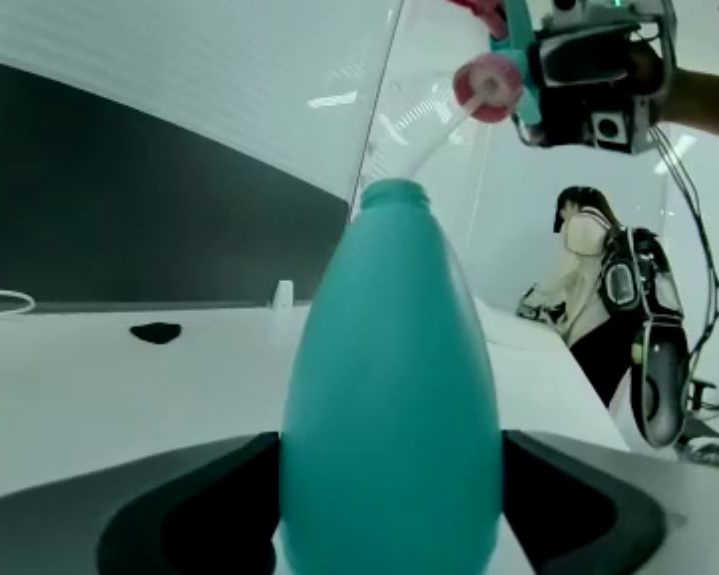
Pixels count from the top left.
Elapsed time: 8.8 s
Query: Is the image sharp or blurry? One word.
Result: Blurry
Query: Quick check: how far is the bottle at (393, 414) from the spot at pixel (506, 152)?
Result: Roughly 168.1 cm.
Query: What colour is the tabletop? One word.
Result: White
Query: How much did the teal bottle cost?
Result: Can't tell from the photo.
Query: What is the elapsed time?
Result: The elapsed time is 8.8 s.
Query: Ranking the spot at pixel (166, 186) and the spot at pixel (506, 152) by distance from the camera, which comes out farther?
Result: The spot at pixel (506, 152).
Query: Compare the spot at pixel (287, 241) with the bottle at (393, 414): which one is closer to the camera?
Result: The bottle at (393, 414).
